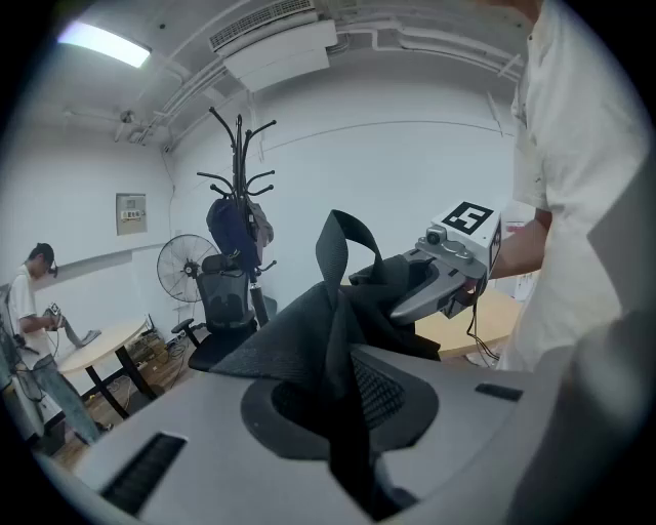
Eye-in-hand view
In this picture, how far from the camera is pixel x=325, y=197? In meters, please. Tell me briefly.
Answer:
It's 1.38 meters away.
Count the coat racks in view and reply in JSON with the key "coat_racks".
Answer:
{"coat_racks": 1}
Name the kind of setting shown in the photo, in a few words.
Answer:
An indoor room with white walls
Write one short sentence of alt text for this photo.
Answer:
A hand-held gripper holds up black fabric while another person stands at a table in the background.
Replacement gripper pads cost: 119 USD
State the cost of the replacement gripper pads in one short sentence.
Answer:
The replacement gripper pads cost 119 USD.
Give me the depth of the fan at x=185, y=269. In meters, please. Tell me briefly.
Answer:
Roughly 1.41 meters from the viewpoint.
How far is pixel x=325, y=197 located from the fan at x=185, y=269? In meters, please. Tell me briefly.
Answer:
I get 1.78 meters.
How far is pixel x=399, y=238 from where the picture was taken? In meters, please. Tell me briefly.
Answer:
Around 1.35 meters.
